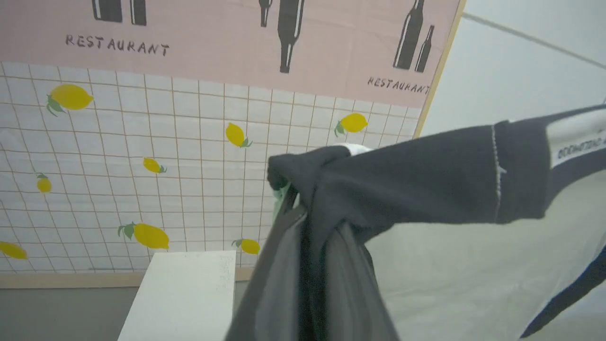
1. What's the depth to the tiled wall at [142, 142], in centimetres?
47.6 centimetres
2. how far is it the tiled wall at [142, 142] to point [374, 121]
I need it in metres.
0.517 metres
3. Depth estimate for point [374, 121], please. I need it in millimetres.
565 millimetres
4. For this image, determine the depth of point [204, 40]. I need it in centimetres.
42.0 centimetres
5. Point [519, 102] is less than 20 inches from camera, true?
no
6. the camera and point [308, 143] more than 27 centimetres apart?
yes
